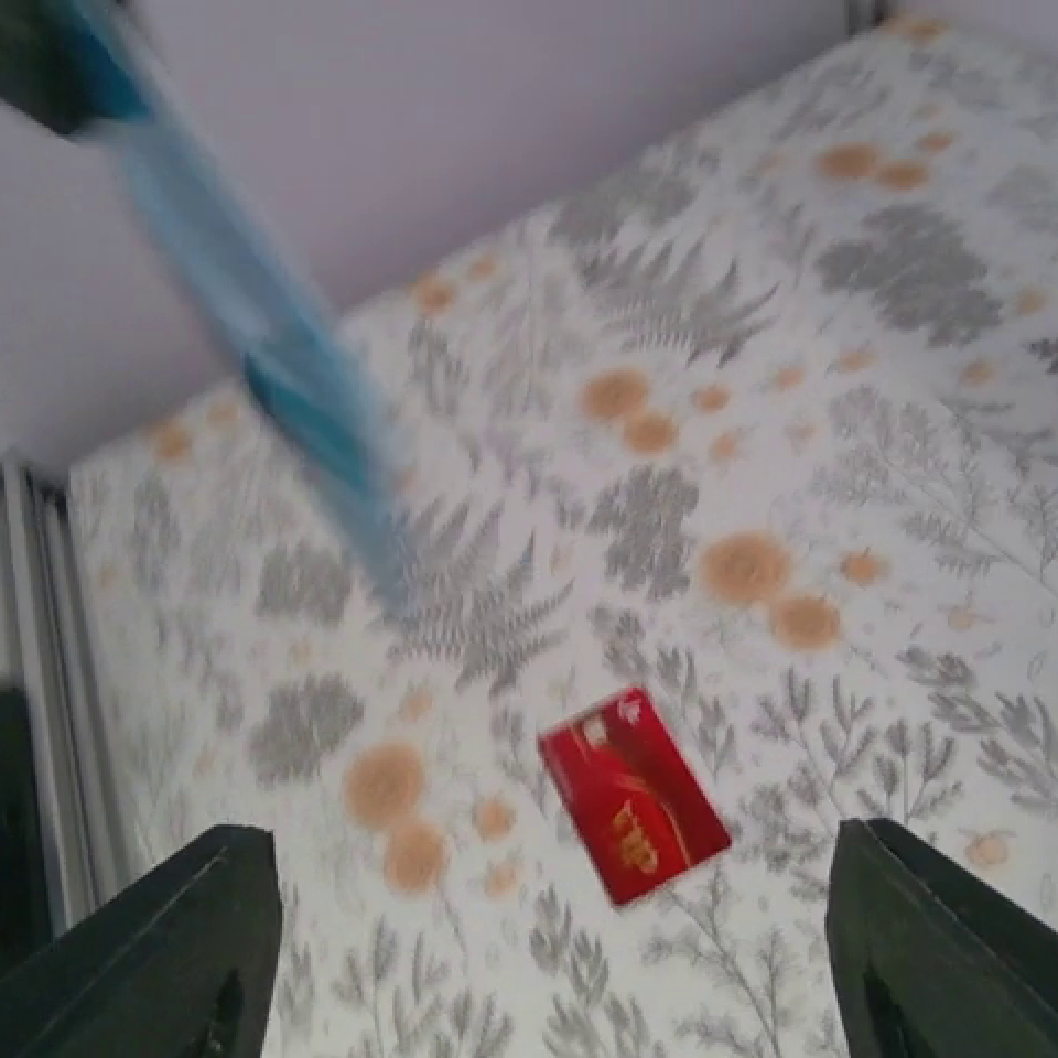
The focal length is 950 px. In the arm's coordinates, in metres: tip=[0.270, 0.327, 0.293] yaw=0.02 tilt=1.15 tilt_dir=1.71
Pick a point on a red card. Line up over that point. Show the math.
Red card: pixel (646, 821)
Where the gripper would land: below the image
Offset right in the image ≈ -0.039 m
Offset up in the image ≈ 0.124 m
Image right, in the arm's axes = (cos(yaw), sin(yaw)) = (cos(0.02), sin(0.02)) = (1.000, 0.020)
Image up, in the arm's axes = (-sin(yaw), cos(yaw)) = (-0.020, 1.000)
Move = offset right × image right + offset up × image up = -0.039 × (1.000, 0.020) + 0.124 × (-0.020, 1.000) = (-0.041, 0.123) m
Goal = tip + move = (0.270, 0.327) + (-0.041, 0.123) = (0.229, 0.450) m
Length of the move = √((-0.041)² + 0.123²) = 0.130 m
Already lined up (within 0.02 m)? 0.130 ≥ 0.02, so no
